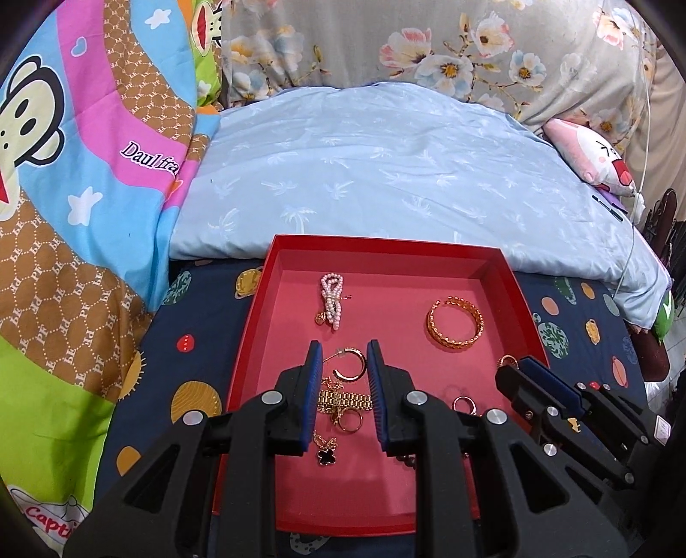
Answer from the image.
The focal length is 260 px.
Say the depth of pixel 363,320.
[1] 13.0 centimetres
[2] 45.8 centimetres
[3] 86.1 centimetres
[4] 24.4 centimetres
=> 4
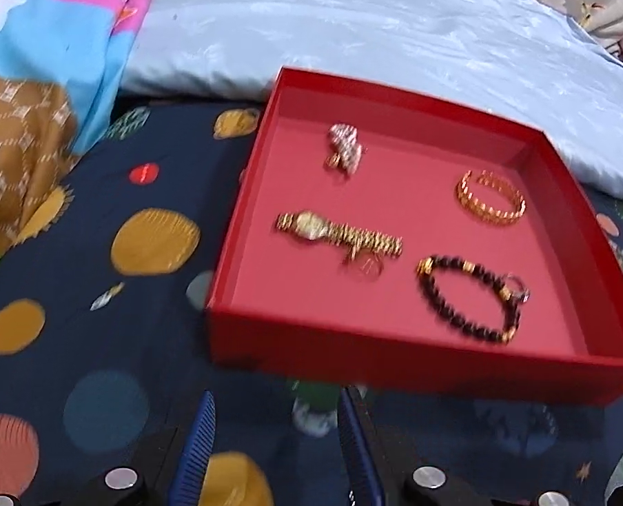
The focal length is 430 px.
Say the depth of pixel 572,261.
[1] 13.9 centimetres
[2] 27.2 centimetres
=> 2
